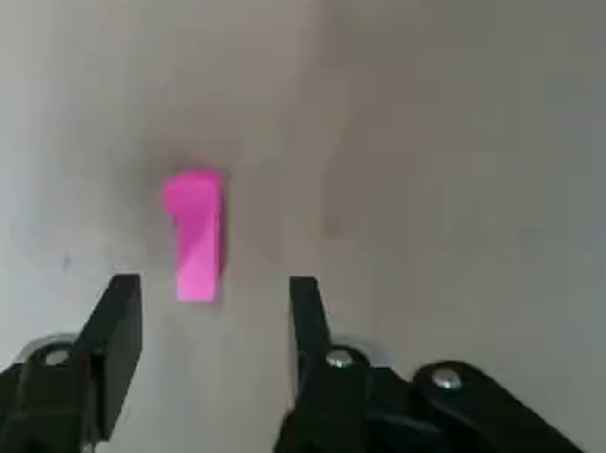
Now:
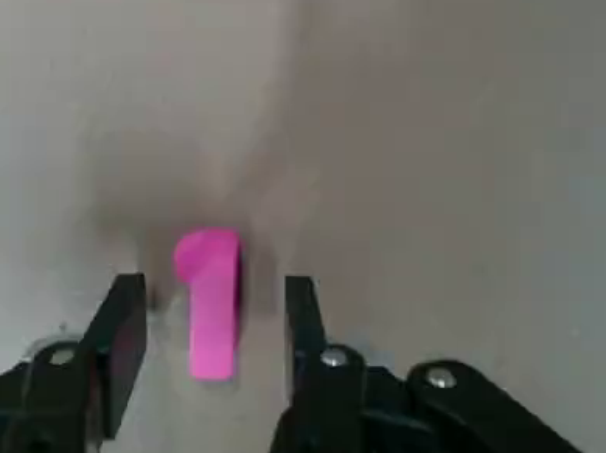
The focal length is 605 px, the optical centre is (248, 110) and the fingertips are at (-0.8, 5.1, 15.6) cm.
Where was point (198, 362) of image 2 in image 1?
[184, 286]
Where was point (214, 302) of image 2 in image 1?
[198, 231]
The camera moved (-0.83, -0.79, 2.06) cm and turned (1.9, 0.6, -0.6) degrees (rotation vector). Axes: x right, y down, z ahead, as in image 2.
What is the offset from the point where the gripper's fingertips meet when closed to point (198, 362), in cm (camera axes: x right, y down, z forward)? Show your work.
Same point in image 1: (184, 286)
Lens distortion: small
Without the rotation = (184, 286) rotated by (-1.9, -0.6, 0.6) degrees = (175, 307)
Parallax in y = 307 - 362 = -55 px
Pixels from centre = 307 - 110 = 197 px
Depth = (focal length * move down - pixels from centre * move ahead) / parallax = (605 * (-0.79) - 197 * 2.06) / (-55) = (-477.95 - 405.82) / (-55) = -883.77 / (-55) = 16.1 cm
Right of the camera = (x - centre x) * depth / focal length = (198 - 248) * 16.1 / 605 = -1.3 cm
Down from the camera = (y - centre y) * depth / focal length = (362 - 110) * 16.1 / 605 = 6.7 cm
Offset = (right, down, depth) - fingertips = (-1.3, 6.7, 16.1) - (-0.8, 5.1, 15.6) = (-0.5, 1.6, 0.5) cm
Between the fingers? maybe
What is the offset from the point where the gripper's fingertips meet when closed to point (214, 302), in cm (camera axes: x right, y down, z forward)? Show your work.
Same point in image 1: (198, 231)
Lens distortion: small
Without the rotation = (198, 231) rotated by (-1.9, -0.6, 0.6) degrees = (190, 252)
Parallax in y = 252 - 302 = -50 px
Pixels from centre = 252 - 110 = 142 px
Depth = (focal length * move down - pixels from centre * move ahead) / parallax = (605 * (-0.79) - 142 * 2.06) / (-50) = (-477.95 - 292.52) / (-50) = -770.47 / (-50) = 15.4 cm
Right of the camera = (x - centre x) * depth / focal length = (214 - 248) * 15.4 / 605 = -0.9 cm
Down from the camera = (y - centre y) * depth / focal length = (302 - 110) * 15.4 / 605 = 4.9 cm
Offset = (right, down, depth) - fingertips = (-0.9, 4.9, 15.4) - (-0.8, 5.1, 15.6) = (-0.1, -0.2, -0.2) cm
Between the fingers? yes
